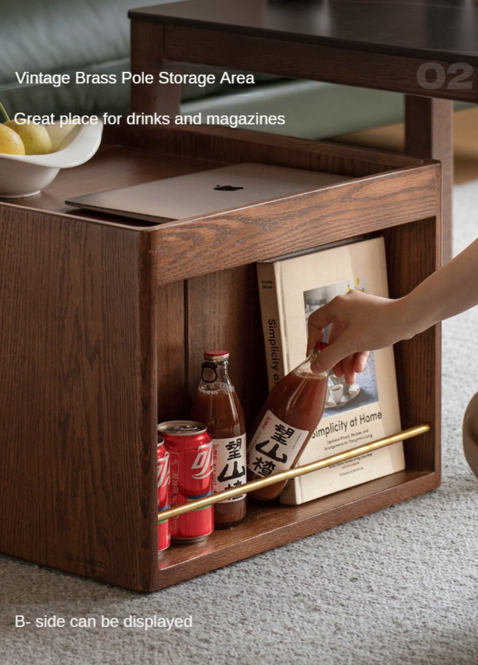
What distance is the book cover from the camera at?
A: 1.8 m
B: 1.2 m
A

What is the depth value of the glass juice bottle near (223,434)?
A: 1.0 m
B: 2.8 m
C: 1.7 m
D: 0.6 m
C

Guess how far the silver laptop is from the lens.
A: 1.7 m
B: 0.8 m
A

